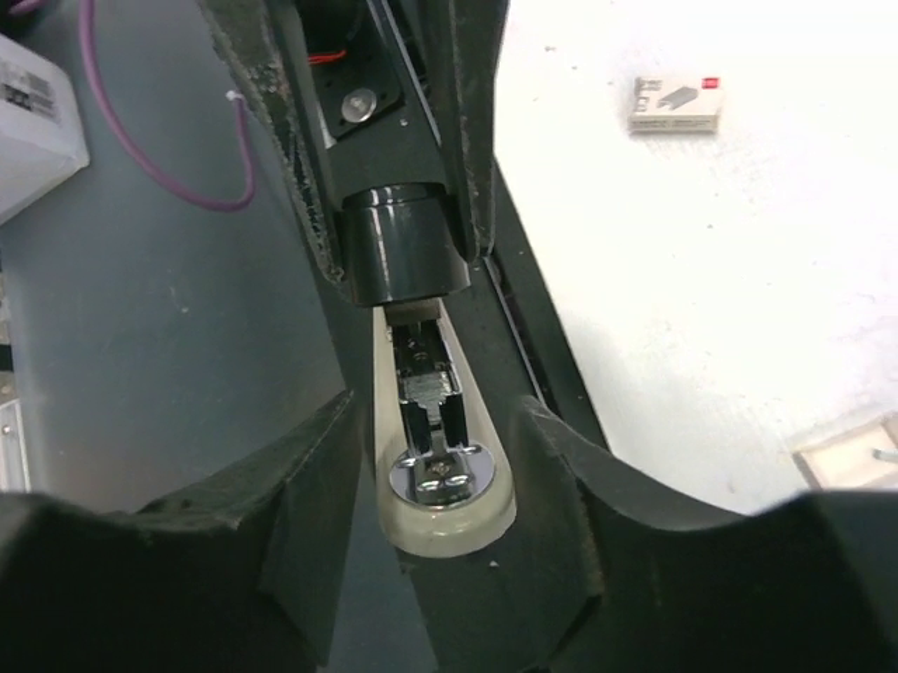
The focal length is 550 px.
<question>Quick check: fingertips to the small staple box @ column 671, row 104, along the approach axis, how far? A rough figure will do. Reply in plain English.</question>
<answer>Roughly 25 centimeters.</answer>
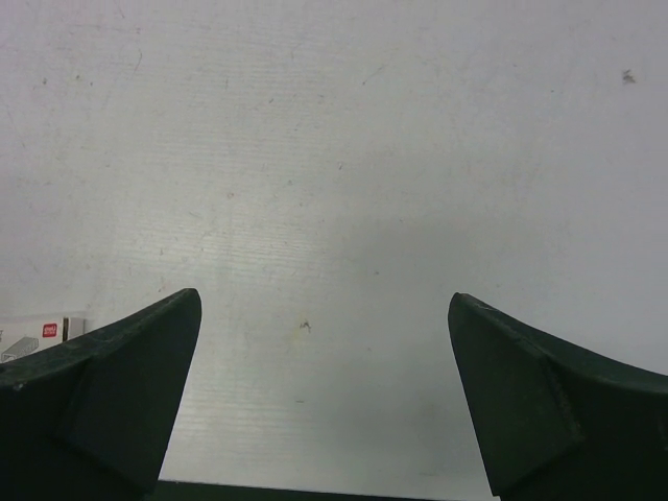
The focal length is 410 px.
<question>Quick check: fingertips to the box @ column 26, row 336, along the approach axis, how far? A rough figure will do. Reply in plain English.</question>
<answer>Roughly 4 centimeters.</answer>
